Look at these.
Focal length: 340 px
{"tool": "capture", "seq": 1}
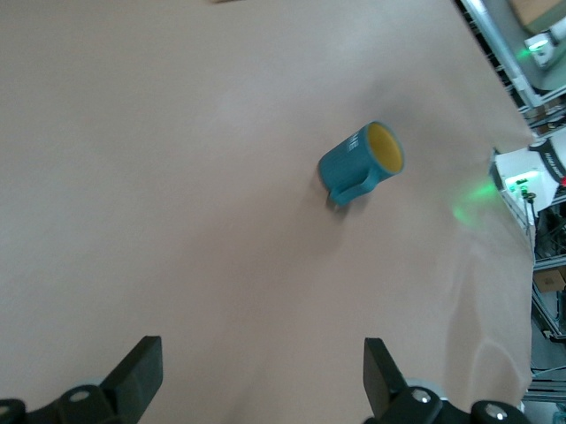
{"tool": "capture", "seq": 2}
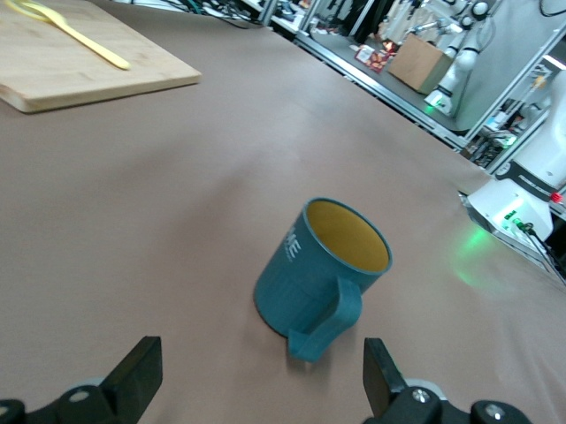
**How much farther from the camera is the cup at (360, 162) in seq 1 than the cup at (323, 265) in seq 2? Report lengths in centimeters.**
21.6cm

